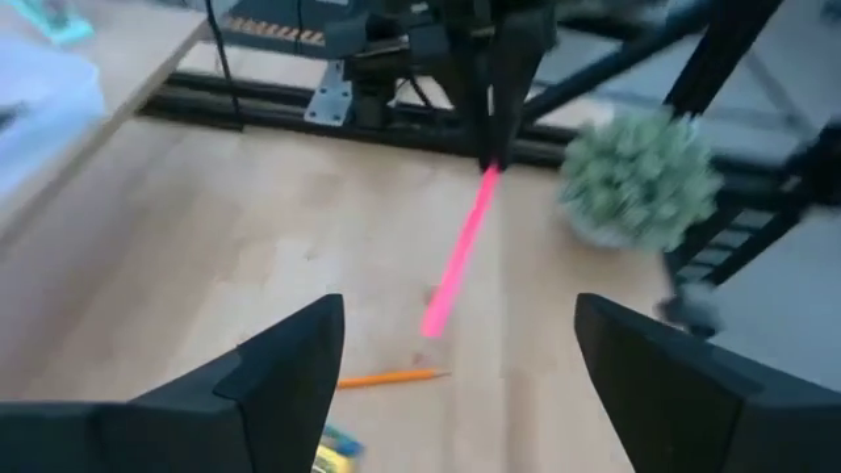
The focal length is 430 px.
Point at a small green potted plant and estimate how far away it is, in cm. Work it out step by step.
Pixel: (640, 183)
Opposite edges: (640, 116), (640, 247)
Size in pixels = 247 − 116 = 131 px
Actual size ≈ 12.9 cm
Depth = focal length × actual size ÷ size in pixels = 430 × 12.9 ÷ 131 = 42.3 cm
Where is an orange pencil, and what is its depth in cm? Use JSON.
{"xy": [401, 376], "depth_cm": 36.3}
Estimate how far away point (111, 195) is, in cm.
45.7
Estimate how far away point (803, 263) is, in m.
1.641
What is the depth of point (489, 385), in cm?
36.9
